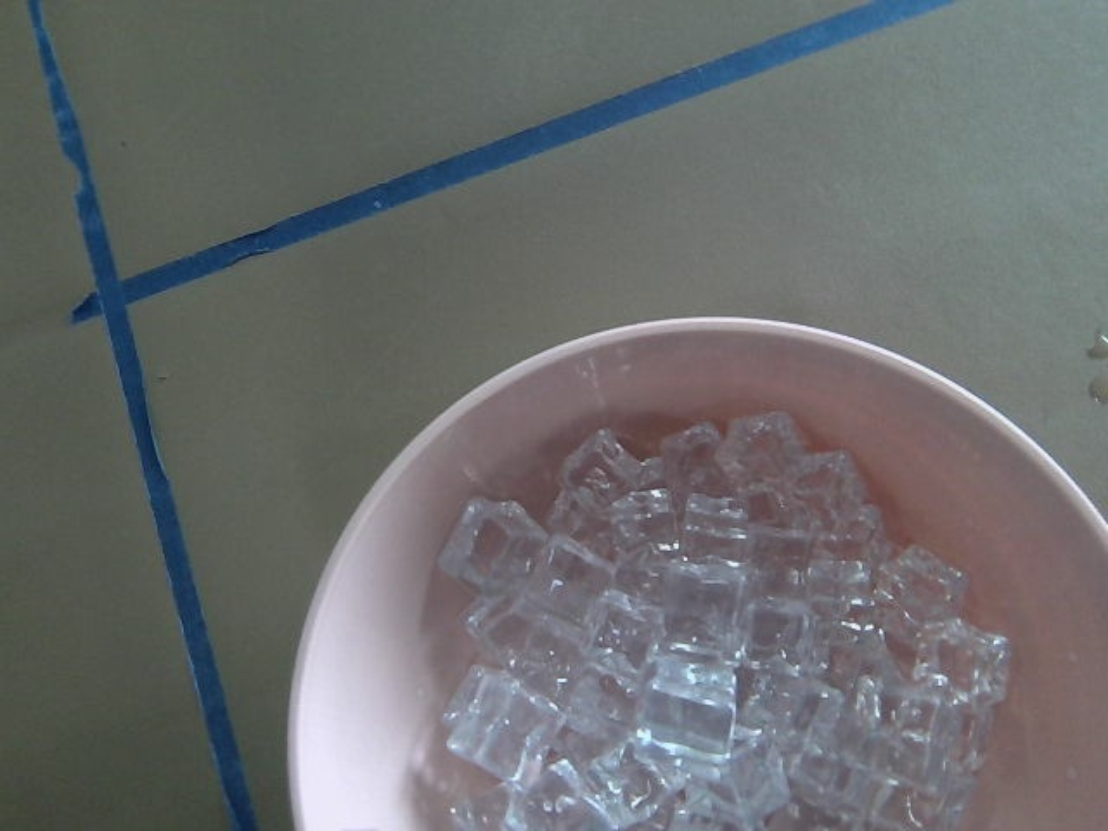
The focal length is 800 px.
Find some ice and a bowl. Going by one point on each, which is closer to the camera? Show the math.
Ice: pixel (494, 544), depth: about 24.7 cm
Bowl: pixel (963, 485), depth: about 20.4 cm
Depths: 20.4 < 24.7
Closer: bowl
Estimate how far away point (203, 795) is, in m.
0.302
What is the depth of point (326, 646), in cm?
20.2
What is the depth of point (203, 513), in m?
0.308
